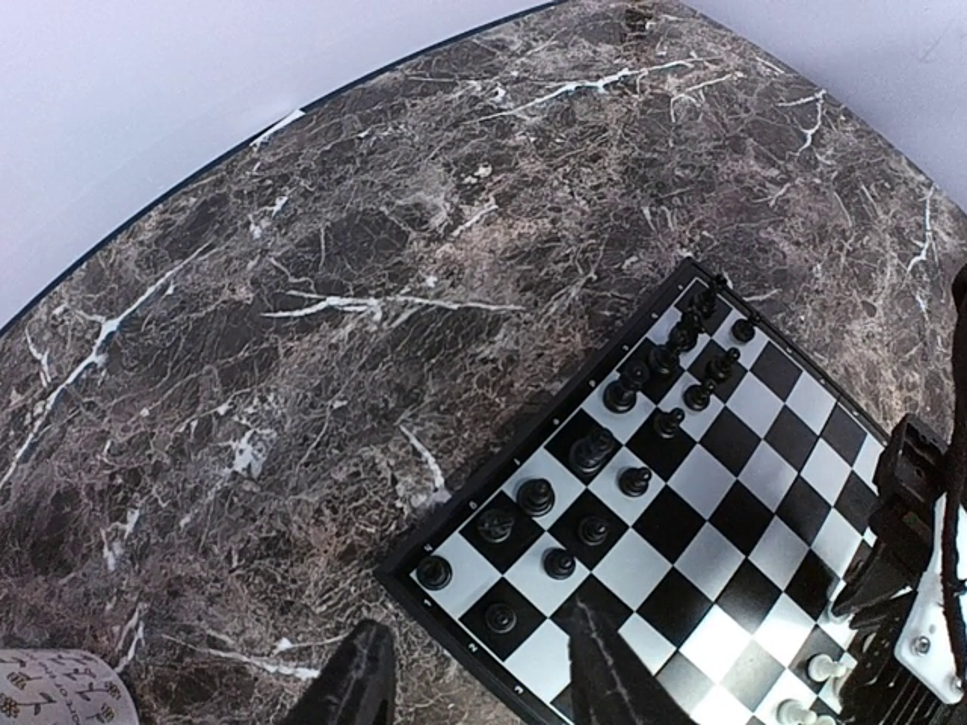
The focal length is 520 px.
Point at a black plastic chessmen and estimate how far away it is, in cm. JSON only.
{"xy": [535, 494], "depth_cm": 25.2}
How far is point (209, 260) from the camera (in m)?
0.35
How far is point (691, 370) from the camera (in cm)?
29.0
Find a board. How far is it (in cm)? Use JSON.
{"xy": [716, 570], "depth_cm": 24.1}
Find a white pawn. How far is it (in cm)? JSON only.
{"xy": [821, 671], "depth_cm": 20.8}
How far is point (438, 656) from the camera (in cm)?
24.0
